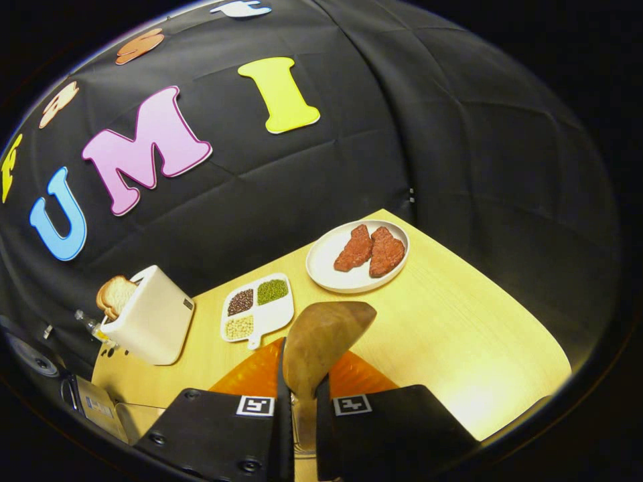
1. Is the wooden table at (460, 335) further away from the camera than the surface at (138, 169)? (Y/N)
N
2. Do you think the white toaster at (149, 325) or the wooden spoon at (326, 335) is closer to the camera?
the wooden spoon
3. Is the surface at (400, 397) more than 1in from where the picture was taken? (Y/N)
Y
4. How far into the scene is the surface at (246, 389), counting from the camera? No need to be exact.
roughly 0.07m
